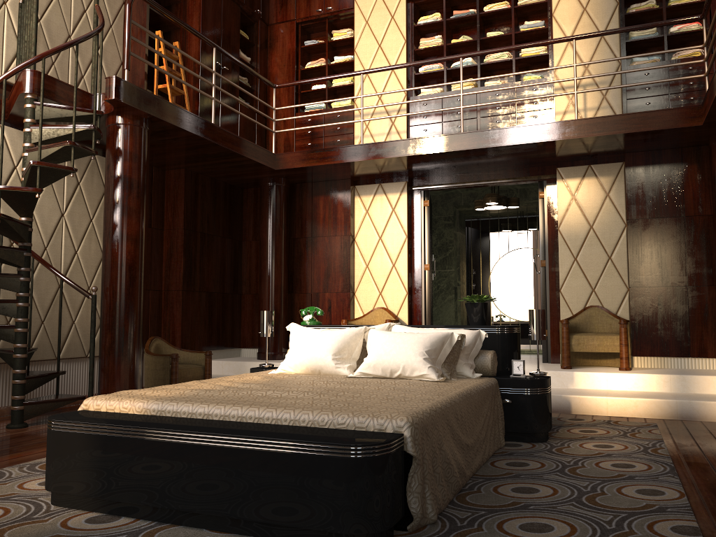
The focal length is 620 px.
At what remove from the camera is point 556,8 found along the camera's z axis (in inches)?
238

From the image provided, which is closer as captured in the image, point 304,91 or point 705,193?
point 705,193

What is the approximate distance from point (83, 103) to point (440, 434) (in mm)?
3687

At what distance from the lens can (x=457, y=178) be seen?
21.1 feet

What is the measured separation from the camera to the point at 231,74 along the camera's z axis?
667 centimetres

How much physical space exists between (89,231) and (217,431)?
3.84m

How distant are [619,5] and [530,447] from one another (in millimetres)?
4597

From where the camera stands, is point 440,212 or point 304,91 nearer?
point 304,91

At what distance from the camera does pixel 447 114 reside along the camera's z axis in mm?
6446

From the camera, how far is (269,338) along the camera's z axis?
6.45 m

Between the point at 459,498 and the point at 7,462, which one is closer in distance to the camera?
the point at 459,498

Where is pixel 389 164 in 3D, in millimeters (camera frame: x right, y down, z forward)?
(303, -1012, 6045)

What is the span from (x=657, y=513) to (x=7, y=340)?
387 cm

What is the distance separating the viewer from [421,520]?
2066mm

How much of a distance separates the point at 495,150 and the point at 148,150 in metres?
2.94

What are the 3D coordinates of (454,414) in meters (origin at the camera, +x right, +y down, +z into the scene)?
(0.40, 0.60, 2.54)

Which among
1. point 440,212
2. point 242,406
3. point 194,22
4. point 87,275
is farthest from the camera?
point 440,212

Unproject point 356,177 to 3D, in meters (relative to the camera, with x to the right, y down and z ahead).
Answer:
(-0.01, -0.97, 6.58)

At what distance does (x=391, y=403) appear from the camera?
7.78ft

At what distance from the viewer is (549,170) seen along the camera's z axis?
608cm

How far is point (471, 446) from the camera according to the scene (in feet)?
9.11

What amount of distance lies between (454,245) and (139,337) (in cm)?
449

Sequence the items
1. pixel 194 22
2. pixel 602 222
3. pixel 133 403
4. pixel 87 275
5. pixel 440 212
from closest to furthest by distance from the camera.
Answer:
pixel 133 403
pixel 87 275
pixel 602 222
pixel 194 22
pixel 440 212
